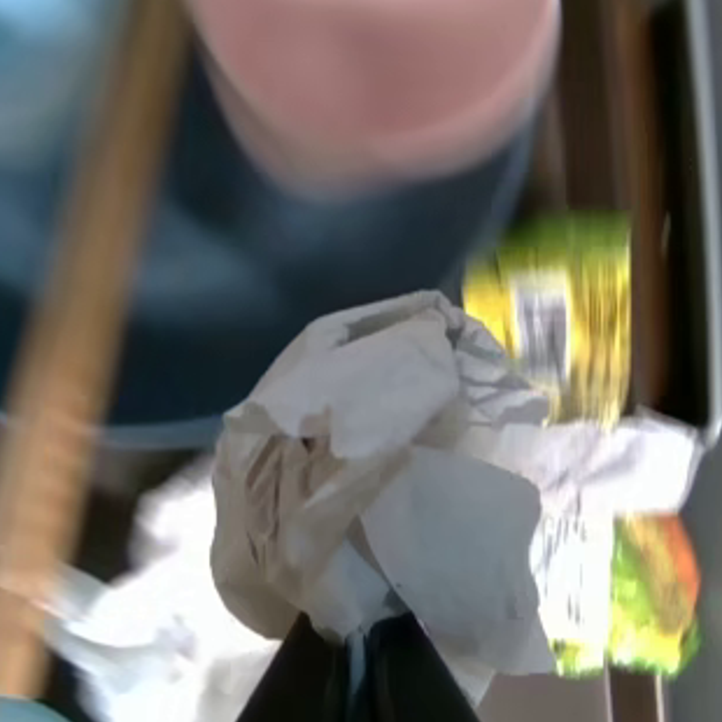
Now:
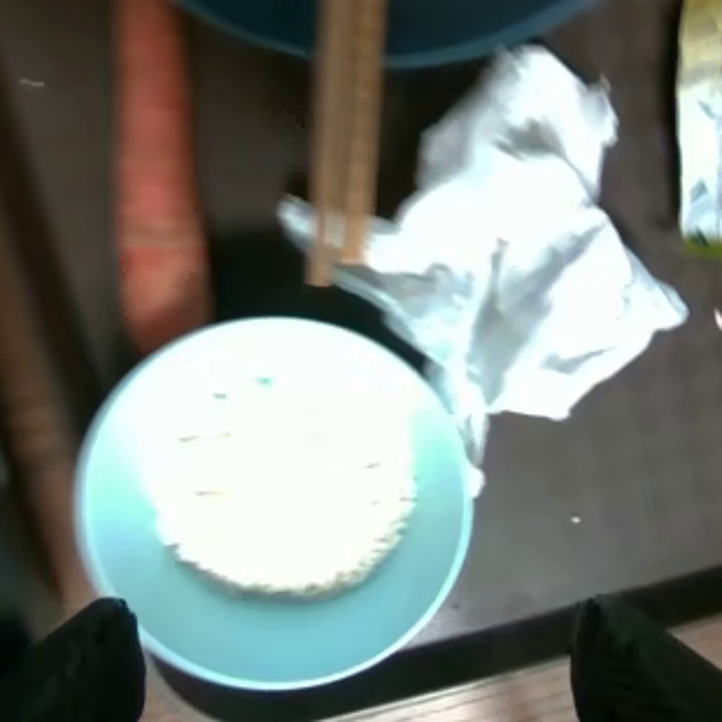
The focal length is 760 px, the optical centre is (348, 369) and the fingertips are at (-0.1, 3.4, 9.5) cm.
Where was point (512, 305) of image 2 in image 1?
[236, 687]
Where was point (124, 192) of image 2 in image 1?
out of view
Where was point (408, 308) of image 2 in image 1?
[112, 683]
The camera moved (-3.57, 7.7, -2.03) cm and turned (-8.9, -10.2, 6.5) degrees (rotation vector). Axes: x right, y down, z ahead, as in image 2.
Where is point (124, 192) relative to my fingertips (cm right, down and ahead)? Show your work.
Match in image 1: out of view, so can't triangulate
Depth by eye ~ 23.7 cm
Right of the camera = (x - centre x) * depth / focal length = (124 - 348) * 23.7 / 760 = -7.0 cm
Down from the camera = (y - centre y) * depth / focal length = (192 - 369) * 23.7 / 760 = -5.5 cm
From the fingertips = (right, down, depth) - fingertips = (-7.0, -5.5, 23.7) - (-0.1, 3.4, 9.5) = (-6.9, -8.9, 14.2) cm
Between the fingers? no
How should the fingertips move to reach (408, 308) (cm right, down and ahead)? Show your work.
Match in image 1: (112, 683)
Lens distortion: small
Corrected for the turn = (112, 683) rotated by (8.9, 10.2, -6.5) degrees = (289, 559)
Shift in y = 559 - 308 = 251 px
Pixels from centre = 559 - 369 = 190 px
Depth = (focal length * move down - pixels from centre * move ahead) / shift = (760 * 7.7 - 190 * (-2.03)) / 251 = (5852 - (-385.7)) / 251 = 6237.7 / 251 = 24.9 cm
Right of the camera = (x - centre x) * depth / focal length = (408 - 348) * 24.9 / 760 = 2.0 cm
Down from the camera = (y - centre y) * depth / focal length = (308 - 369) * 24.9 / 760 = -2.0 cm
From the fingertips = (right, down, depth) - fingertips = (2.0, -2.0, 24.9) - (-0.1, 3.4, 9.5) = (2.1, -5.4, 15.4) cm
Between the fingers? no
